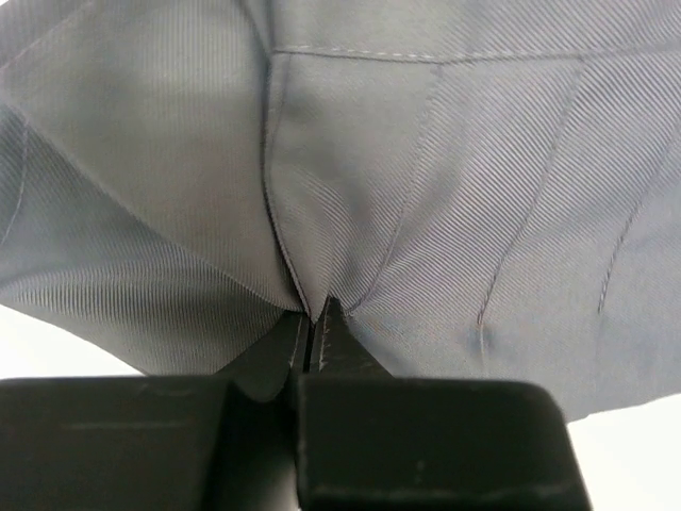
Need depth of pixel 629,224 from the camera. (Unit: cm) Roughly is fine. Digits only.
15

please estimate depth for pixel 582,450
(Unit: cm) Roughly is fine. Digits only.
22

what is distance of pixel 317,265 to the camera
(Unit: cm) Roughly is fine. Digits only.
14

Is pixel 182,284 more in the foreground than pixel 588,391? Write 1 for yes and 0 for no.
1

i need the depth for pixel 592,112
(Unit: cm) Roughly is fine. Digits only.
13

